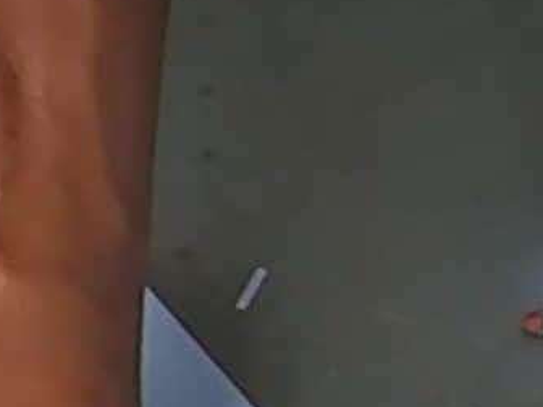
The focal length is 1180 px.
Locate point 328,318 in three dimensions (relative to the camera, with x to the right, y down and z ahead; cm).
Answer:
(1.7, 3.3, 34.1)

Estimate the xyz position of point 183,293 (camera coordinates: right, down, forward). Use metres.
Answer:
(-0.026, 0.026, 0.344)

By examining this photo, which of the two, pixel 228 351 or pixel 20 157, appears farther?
pixel 228 351

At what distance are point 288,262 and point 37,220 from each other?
0.444 ft

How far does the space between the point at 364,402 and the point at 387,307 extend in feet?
0.104

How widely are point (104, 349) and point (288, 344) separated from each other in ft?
0.339

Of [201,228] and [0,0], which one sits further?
[201,228]

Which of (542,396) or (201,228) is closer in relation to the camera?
(542,396)

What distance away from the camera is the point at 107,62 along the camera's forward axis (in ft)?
0.772

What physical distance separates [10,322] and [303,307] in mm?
130

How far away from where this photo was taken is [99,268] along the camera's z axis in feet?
0.781

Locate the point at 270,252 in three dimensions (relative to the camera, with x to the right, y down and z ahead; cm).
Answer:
(0.0, 1.5, 35.6)

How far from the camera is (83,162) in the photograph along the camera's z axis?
23.4 cm

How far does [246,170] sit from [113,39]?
14.3 cm

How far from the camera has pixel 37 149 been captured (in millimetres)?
229

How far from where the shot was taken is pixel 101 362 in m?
0.239

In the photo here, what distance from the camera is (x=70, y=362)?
0.768 feet

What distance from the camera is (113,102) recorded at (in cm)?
23.8

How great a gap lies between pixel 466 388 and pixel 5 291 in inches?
5.90

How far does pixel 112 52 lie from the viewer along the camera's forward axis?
0.774ft

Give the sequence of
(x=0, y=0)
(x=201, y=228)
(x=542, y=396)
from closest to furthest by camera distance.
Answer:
(x=0, y=0) → (x=542, y=396) → (x=201, y=228)

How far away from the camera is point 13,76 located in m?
0.227

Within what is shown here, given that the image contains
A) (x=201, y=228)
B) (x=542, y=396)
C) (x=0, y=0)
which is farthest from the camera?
(x=201, y=228)
